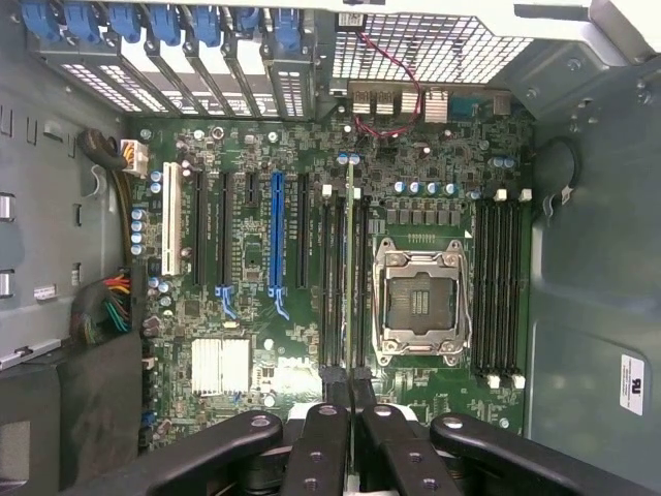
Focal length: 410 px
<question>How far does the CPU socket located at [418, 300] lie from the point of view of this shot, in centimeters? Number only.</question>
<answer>32.9</answer>
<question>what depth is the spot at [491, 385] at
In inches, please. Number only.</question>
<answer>12.5</answer>
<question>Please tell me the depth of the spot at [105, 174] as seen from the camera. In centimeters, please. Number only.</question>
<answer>29.7</answer>
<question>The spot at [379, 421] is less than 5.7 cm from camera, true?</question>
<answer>No.</answer>
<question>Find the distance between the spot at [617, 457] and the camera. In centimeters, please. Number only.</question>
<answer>23.4</answer>
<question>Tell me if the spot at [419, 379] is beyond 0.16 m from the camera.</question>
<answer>Yes.</answer>
